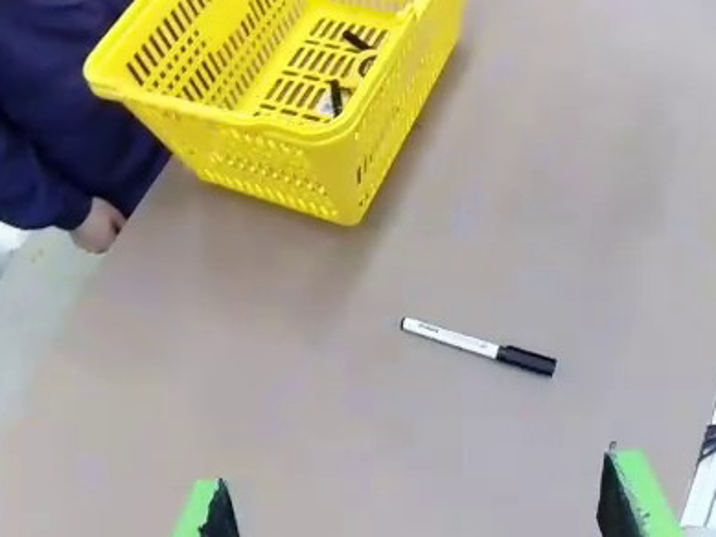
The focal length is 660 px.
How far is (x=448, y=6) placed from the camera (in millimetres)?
597

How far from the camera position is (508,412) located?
0.531m

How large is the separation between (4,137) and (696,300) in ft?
2.649

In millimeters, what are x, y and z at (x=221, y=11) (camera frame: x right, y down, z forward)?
(-142, -267, 647)

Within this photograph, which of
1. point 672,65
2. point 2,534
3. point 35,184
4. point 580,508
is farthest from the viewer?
point 35,184

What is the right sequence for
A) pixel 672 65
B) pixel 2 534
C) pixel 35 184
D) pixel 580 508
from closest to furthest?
pixel 580 508 < pixel 2 534 < pixel 672 65 < pixel 35 184

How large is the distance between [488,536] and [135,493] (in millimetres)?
307

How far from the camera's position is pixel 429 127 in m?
0.677

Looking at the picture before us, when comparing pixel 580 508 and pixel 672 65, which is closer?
pixel 580 508

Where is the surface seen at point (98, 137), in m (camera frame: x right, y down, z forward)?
(-0.339, -0.174, 0.814)

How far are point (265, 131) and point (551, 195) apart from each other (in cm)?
29.5

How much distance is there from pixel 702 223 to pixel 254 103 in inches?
19.21

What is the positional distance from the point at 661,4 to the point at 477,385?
54.2cm

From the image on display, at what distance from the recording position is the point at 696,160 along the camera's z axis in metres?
0.616

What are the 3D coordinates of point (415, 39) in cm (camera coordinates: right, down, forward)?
(4.7, -19.5, 53.9)

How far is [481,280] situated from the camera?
0.590m

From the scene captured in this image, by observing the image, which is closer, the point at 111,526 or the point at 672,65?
the point at 111,526

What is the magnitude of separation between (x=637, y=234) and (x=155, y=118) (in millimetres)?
450

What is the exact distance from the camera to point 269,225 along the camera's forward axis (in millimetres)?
650

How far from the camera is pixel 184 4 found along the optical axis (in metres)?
0.601

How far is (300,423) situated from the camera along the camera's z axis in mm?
553

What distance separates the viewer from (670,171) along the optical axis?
61.4 centimetres

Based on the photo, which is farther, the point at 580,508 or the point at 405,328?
the point at 405,328
